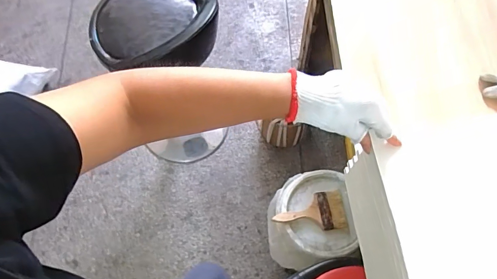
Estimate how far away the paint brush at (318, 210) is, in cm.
94.6
